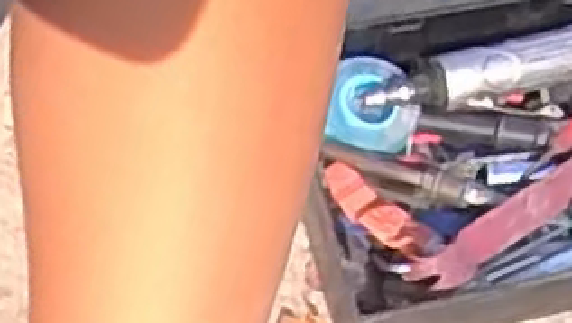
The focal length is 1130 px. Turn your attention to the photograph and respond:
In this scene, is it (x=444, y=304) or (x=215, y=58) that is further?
(x=444, y=304)

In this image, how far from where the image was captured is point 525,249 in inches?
23.63

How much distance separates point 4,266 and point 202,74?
1.400 feet

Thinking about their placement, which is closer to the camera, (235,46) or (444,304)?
(235,46)

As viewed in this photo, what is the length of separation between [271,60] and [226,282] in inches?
2.16

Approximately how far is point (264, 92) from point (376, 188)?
15.52 inches

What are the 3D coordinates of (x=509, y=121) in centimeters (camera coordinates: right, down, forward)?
(12.9, -2.3, 65.1)

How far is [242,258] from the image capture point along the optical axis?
26.3cm

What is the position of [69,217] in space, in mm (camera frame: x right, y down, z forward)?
(-49, 13, 259)

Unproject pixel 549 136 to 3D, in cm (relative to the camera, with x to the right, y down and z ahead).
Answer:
(15.0, -1.4, 64.1)

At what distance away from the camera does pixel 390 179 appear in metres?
0.63

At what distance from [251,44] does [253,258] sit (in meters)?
0.05

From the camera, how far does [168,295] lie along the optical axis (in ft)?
0.86

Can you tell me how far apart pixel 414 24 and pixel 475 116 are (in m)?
0.06

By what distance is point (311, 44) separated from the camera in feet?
0.81

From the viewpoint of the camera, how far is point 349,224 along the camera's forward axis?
616 mm

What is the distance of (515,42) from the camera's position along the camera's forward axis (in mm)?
649

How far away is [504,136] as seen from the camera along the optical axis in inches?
25.55

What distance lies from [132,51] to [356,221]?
0.40m

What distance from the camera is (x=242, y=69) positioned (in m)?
0.24
